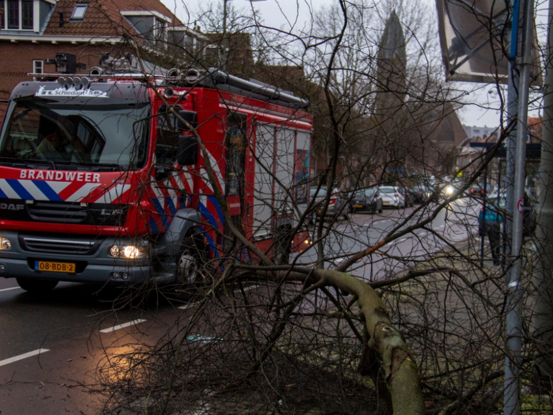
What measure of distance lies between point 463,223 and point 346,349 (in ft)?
4.21

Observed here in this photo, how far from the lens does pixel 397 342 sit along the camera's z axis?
2981mm

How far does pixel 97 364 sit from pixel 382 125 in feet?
10.2

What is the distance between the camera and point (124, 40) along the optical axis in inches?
209

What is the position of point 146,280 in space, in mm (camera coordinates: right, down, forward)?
(-1032, 578, 4621)

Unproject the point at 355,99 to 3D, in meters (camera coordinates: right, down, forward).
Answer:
(0.58, -0.78, 4.27)

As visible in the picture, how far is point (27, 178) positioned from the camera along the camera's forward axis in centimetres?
723

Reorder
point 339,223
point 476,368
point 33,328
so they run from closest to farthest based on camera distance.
point 476,368
point 339,223
point 33,328

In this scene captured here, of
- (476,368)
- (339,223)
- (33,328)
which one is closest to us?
(476,368)

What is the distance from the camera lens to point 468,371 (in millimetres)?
3899

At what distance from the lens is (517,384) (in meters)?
3.26

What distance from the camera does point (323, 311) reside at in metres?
4.06

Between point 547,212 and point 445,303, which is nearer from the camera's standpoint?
point 445,303

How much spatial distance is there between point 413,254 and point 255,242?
131 cm

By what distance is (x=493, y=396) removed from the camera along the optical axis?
12.1 ft

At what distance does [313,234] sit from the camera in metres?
4.76

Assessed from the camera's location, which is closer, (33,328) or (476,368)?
(476,368)

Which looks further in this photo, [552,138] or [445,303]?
[552,138]

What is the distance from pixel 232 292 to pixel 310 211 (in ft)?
2.88

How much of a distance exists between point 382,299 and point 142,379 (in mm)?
1867

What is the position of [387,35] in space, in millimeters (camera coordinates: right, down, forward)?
(933, -1453, 4941)

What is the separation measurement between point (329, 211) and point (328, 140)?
0.59 meters

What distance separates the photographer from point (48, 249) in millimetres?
7292
